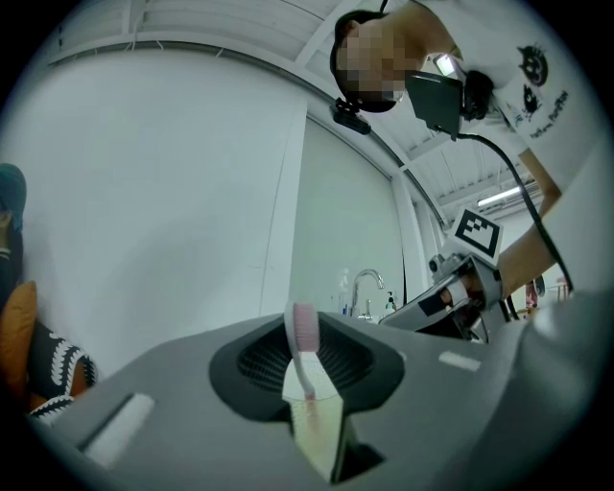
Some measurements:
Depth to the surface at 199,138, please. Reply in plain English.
The camera sees the surface at 199,138 at a depth of 42.1 cm.

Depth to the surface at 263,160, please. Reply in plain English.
The camera sees the surface at 263,160 at a depth of 55.9 cm.

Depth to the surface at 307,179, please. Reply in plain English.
The camera sees the surface at 307,179 at a depth of 93.8 cm.

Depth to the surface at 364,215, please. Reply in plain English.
The camera sees the surface at 364,215 at a depth of 122.3 cm.

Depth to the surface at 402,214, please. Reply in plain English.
The camera sees the surface at 402,214 at a depth of 167.3 cm.

